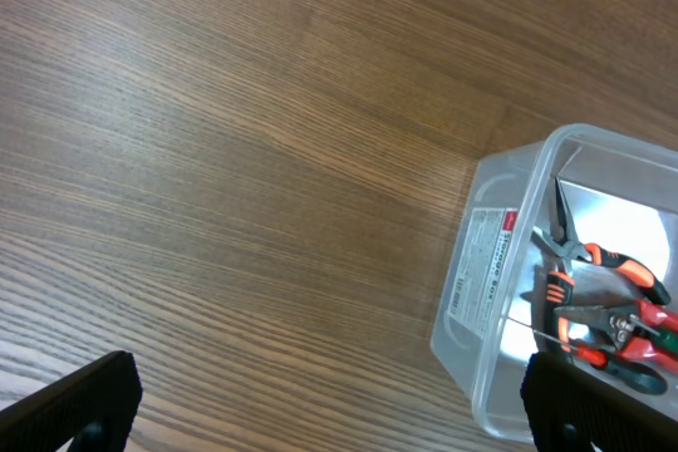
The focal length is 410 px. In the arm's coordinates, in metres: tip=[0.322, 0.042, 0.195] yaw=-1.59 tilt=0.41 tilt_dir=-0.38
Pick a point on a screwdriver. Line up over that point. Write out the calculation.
Screwdriver: pixel (642, 378)
Spot straight below the gripper: (290, 251)
Error right in the image ≈ 0.291 m
Error up in the image ≈ -0.107 m
Image right, in the arm's axes = (cos(yaw), sin(yaw)) = (cos(-1.59), sin(-1.59)) = (-0.019, -1.000)
Image up, in the arm's axes = (-sin(yaw), cos(yaw)) = (1.000, -0.019)
Move = error right × image right + error up × image up = 0.291 × (-0.019, -1.000) + (-0.107) × (1.000, -0.019) = (-0.113, -0.289) m
Target = tip + move = (0.322, 0.042) + (-0.113, -0.289) = (0.209, -0.247) m
Distance to move = √((-0.113)² + (-0.289)²) = 0.310 m
Lined up before the move (within 0.02 m)? 0.310 ≥ 0.02, so no
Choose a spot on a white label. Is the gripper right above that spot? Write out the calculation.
White label: pixel (491, 225)
Spot straight below the gripper: (290, 251)
Error right in the image ≈ 0.128 m
Error up in the image ≈ 0.023 m
Image right, in the arm's axes = (cos(yaw), sin(yaw)) = (cos(-1.59), sin(-1.59)) = (-0.019, -1.000)
Image up, in the arm's axes = (-sin(yaw), cos(yaw)) = (1.000, -0.019)
Move = error right × image right + error up × image up = 0.128 × (-0.019, -1.000) + 0.023 × (1.000, -0.019) = (0.021, -0.128) m
Target = tip + move = (0.322, 0.042) + (0.021, -0.128) = (0.343, -0.086) m
Distance to move = √(0.021² + (-0.128)²) = 0.130 m
Lined up (within 0.02 m)? 0.130 ≥ 0.02, so no
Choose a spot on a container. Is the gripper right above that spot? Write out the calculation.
Container: pixel (651, 196)
Spot straight below the gripper: (290, 251)
Error right in the image ≈ 0.307 m
Error up in the image ≈ 0.045 m
Image right, in the arm's axes = (cos(yaw), sin(yaw)) = (cos(-1.59), sin(-1.59)) = (-0.019, -1.000)
Image up, in the arm's axes = (-sin(yaw), cos(yaw)) = (1.000, -0.019)
Move = error right × image right + error up × image up = 0.307 × (-0.019, -1.000) + 0.045 × (1.000, -0.019) = (0.039, -0.308) m
Target = tip + move = (0.322, 0.042) + (0.039, -0.308) = (0.361, -0.266) m
Distance to move = √(0.039² + (-0.308)²) = 0.310 m
Lined up (within 0.02 m)? 0.310 ≥ 0.02, so no
